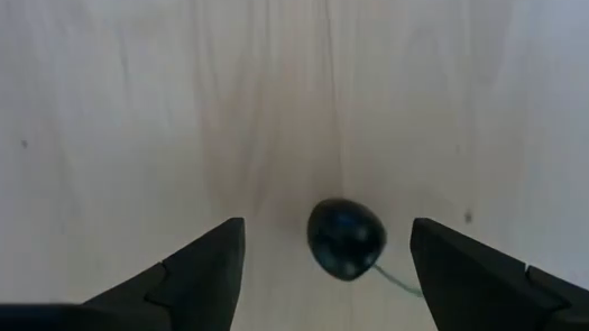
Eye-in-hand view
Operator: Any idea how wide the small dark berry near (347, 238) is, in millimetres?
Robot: 24 mm
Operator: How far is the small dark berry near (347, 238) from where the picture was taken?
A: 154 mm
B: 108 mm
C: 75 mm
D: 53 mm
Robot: B: 108 mm
